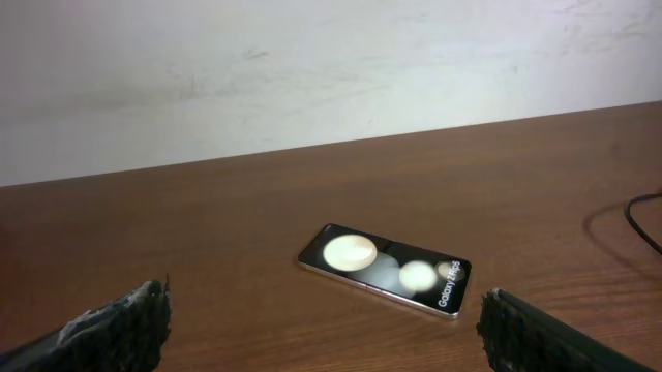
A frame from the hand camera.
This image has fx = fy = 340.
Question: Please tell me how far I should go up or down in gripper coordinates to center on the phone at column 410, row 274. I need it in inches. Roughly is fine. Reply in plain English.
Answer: The gripper's vertical error to the phone at column 410, row 274, expressed in its own frame, is 6 inches down.

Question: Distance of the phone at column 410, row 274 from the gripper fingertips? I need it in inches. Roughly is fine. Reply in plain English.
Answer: The straight-line distance between the gripper tips and the phone at column 410, row 274 is 10 inches.

